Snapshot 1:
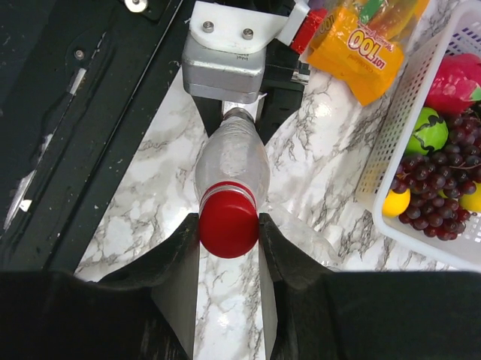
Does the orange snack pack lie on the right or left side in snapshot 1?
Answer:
right
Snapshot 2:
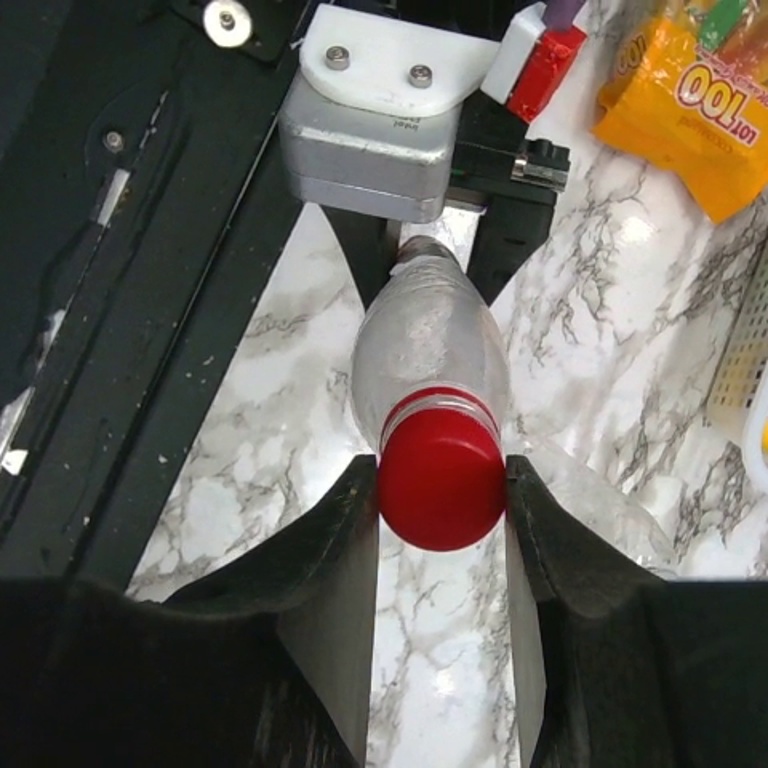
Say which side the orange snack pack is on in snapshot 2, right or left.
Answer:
right
